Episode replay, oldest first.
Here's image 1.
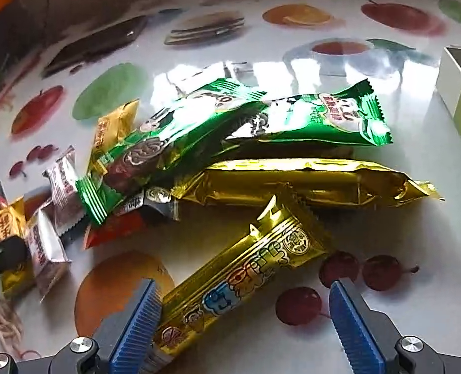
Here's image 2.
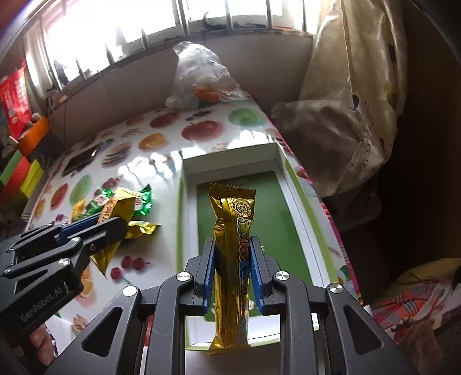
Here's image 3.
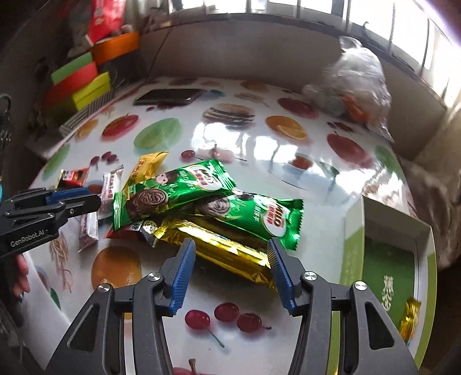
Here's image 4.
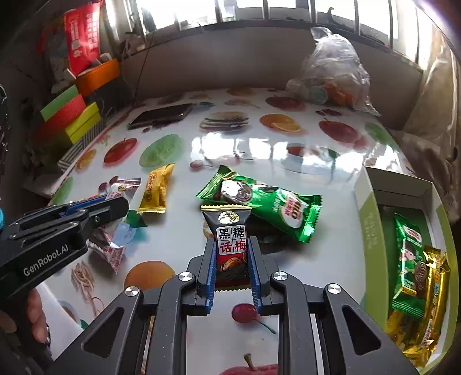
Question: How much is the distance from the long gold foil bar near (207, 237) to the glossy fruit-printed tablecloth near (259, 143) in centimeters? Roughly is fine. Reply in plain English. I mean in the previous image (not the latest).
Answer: My estimate is 16cm.

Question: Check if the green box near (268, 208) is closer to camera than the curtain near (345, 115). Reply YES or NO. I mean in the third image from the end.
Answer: YES

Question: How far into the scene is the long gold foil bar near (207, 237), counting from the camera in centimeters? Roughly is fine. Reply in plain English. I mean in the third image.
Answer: The depth is 14cm.

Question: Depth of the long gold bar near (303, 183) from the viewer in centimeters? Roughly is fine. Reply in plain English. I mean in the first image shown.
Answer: The camera is 14cm from the long gold bar near (303, 183).

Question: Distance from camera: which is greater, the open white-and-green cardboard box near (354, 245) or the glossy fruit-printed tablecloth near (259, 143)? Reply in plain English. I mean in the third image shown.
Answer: The glossy fruit-printed tablecloth is farther.

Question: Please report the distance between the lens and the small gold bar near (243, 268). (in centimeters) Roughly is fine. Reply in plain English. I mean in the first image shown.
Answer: Estimated at 12cm.

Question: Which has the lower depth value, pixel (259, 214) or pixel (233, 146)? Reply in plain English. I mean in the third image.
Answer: Pixel (259, 214) is in front.

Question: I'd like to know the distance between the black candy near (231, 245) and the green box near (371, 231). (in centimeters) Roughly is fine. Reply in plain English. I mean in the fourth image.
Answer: Around 13cm, point to point.

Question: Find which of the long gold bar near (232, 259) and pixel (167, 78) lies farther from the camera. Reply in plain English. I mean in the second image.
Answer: That's pixel (167, 78).

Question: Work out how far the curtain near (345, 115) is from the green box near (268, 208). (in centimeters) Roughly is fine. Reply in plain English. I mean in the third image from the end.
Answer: My estimate is 43cm.

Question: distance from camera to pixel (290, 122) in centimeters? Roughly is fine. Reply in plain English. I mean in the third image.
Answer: I'd estimate 29cm.

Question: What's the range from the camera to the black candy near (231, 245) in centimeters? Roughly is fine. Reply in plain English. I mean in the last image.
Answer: About 11cm.

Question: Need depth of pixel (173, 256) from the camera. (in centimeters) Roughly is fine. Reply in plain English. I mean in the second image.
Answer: Roughly 20cm.

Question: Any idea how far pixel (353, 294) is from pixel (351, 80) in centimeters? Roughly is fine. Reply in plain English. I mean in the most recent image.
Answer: Just about 39cm.

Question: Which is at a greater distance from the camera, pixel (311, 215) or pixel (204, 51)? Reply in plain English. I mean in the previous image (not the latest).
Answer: Probably pixel (204, 51).

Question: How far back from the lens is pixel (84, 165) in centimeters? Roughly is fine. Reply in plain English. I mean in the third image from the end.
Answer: That's 38cm.

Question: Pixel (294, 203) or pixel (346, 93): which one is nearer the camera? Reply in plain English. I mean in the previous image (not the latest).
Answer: Pixel (294, 203), it seems.

